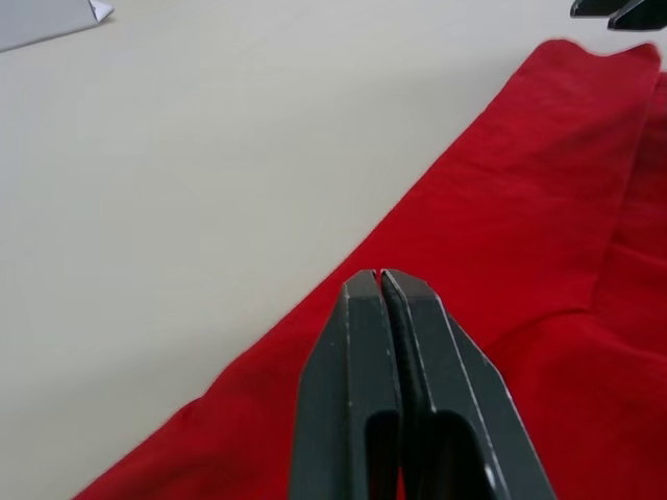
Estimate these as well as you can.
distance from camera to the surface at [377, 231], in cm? approx. 18.9 cm
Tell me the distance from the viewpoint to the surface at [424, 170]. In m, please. approx. 0.226 m
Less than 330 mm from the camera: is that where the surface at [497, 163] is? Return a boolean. true
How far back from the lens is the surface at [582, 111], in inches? approx. 9.5 in
